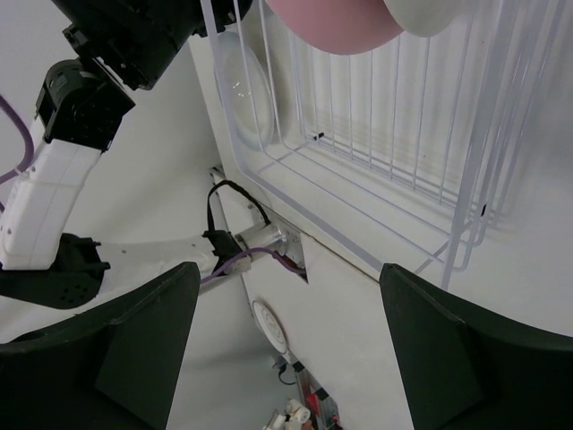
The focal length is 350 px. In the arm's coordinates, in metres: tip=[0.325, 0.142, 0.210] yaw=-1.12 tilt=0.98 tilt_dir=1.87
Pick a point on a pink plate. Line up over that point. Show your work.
Pink plate: at (340, 22)
Going straight down, the gripper lands at: (465, 175)
Gap right in the picture ≈ -0.053 m
Gap up in the picture ≈ 0.076 m
Picture right, in the arm's axes = (cos(yaw), sin(yaw)) = (cos(-1.12), sin(-1.12)) = (0.436, -0.900)
Picture up, in the arm's axes = (-sin(yaw), cos(yaw)) = (0.900, 0.436)
Move = gap right · picture right + gap up · picture up = -0.053 · (0.436, -0.900) + 0.076 · (0.900, 0.436) = (0.045, 0.081) m
New position = tip + move = (0.325, 0.142) + (0.045, 0.081) = (0.370, 0.223) m
Length of the move = √(0.045² + 0.081²) = 0.093 m
Lined up already (within 0.02 m)? 0.093 ≥ 0.02, so no
